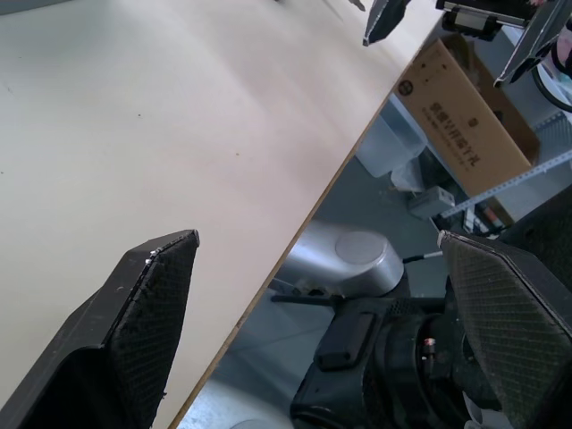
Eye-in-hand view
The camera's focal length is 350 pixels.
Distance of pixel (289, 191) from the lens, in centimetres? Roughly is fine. approx. 22 centimetres
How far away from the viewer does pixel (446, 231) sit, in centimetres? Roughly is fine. approx. 10 centimetres
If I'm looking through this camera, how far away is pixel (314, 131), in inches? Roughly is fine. approx. 10 inches
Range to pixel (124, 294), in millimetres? approx. 64 millimetres
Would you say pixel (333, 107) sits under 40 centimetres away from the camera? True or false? true
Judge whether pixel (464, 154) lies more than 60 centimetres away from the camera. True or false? true
